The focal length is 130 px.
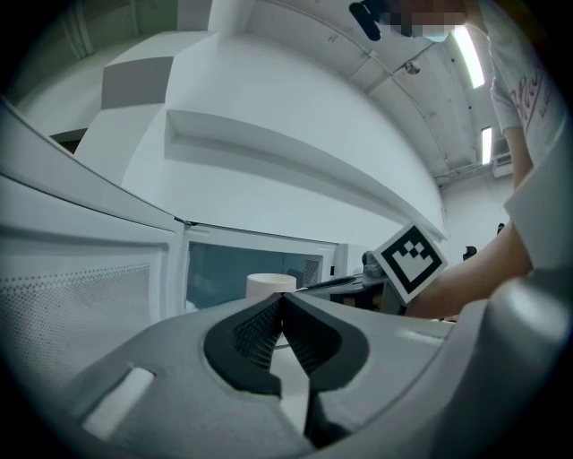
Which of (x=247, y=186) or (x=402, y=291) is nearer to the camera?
(x=402, y=291)

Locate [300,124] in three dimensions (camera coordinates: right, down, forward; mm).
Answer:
(82, -522, 585)

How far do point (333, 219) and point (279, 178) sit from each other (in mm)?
395

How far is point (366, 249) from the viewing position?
0.324 m

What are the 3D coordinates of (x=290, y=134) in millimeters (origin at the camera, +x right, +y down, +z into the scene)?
(29, -429, 550)

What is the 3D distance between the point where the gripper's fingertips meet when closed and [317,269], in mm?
226

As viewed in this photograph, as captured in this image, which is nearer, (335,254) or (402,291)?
(402,291)

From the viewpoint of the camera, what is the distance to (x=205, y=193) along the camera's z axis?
1.753ft

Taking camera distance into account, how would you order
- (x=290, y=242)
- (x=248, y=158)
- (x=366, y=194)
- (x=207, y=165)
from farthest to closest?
(x=366, y=194) → (x=248, y=158) → (x=207, y=165) → (x=290, y=242)

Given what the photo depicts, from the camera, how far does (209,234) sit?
0.718 ft

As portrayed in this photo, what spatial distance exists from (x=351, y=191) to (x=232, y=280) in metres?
0.917

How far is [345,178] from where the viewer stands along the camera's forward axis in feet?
2.739

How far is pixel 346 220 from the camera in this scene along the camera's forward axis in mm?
835

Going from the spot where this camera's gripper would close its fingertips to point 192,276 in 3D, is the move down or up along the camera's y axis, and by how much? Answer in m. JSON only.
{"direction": "down", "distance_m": 0.101}

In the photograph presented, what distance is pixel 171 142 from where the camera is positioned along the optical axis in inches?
18.42

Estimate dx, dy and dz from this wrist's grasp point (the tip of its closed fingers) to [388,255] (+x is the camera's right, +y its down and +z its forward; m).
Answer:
(0.099, -0.025, 0.008)

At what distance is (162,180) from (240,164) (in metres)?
0.371

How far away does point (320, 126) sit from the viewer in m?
0.641

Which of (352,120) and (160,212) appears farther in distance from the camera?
(352,120)

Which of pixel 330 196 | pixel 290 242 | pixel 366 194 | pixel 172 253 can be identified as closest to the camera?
pixel 172 253

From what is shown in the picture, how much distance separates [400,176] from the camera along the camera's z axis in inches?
40.17

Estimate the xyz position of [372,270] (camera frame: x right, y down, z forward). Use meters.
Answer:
(0.105, 0.052, 0.142)

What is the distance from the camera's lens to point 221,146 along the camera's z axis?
58.2 centimetres

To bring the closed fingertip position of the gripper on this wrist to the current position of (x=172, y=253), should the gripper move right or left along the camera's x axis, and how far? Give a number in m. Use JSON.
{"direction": "left", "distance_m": 0.167}

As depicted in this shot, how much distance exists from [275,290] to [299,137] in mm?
647

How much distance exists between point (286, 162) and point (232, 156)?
289mm

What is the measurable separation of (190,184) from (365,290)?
2.244 ft
